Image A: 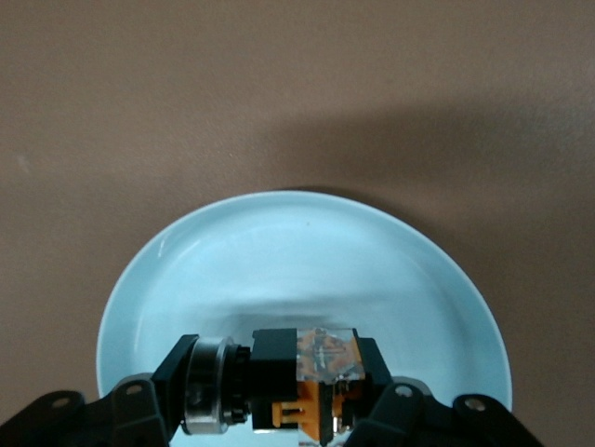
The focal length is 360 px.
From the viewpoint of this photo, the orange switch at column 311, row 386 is 11.9 cm away.
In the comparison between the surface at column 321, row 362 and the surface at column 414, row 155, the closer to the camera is the surface at column 321, row 362.
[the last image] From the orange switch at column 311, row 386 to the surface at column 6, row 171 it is 18.1 cm.
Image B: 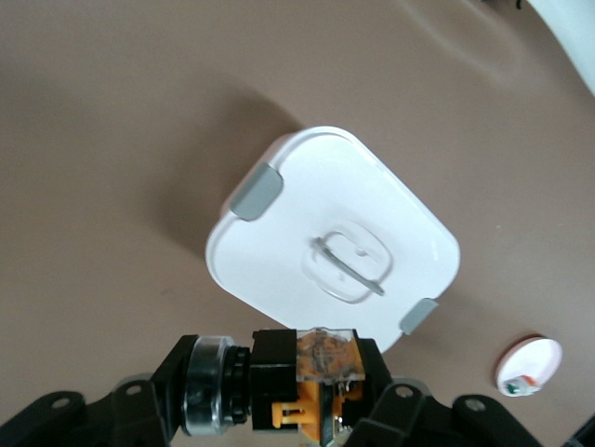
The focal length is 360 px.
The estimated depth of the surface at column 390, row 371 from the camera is 79.0 cm.
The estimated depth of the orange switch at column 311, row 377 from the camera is 11.9 cm.
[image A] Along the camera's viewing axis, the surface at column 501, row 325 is 16.1 cm out.
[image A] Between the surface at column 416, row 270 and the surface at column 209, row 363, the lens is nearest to the surface at column 209, row 363.
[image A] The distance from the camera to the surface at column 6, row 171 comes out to 17.9 cm.
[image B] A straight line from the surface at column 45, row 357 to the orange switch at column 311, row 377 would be 62.4 cm long.
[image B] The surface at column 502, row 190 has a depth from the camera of 67.9 cm.
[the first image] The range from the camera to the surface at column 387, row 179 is 15.6 cm.
